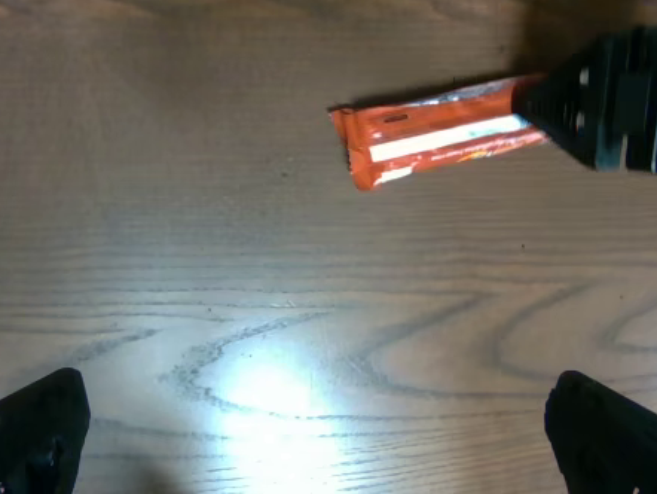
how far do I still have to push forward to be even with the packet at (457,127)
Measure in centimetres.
Around 22.6 cm to go.
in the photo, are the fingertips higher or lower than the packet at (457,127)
The fingertips are lower in the photo.
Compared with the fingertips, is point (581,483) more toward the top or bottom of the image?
Point (581,483) is closer to the bottom edge than the fingertips.
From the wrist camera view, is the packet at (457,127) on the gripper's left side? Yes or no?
no
